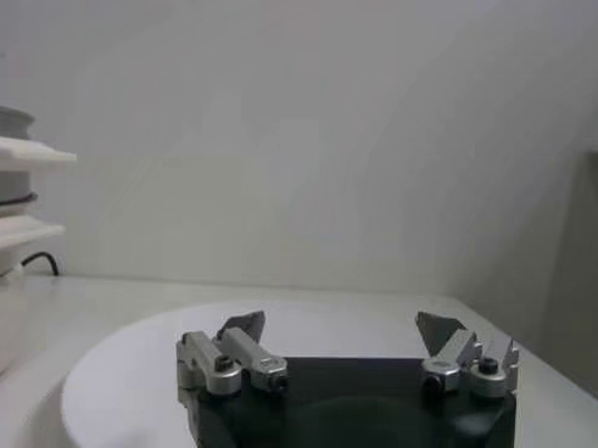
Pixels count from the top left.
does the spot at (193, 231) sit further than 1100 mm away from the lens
no
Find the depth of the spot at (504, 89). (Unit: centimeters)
approx. 62.1 cm
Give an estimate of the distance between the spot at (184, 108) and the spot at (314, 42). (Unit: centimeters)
approx. 22.3 cm
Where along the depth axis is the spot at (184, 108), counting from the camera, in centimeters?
approx. 62.0 cm
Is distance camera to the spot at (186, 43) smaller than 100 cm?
yes
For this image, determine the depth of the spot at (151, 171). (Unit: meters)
approx. 0.631 m
